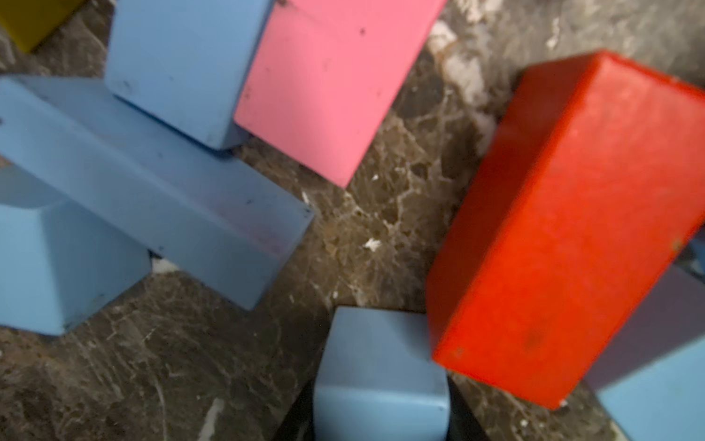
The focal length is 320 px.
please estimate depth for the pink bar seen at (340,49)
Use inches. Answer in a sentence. The pink bar seen at (340,49) appears at a camera distance of 2.4 in.
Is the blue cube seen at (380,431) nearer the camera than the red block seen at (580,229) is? nope
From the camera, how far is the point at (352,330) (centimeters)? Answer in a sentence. The point at (352,330) has a depth from the camera of 8.8 cm.
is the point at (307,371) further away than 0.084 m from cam yep
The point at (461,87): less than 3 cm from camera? nope
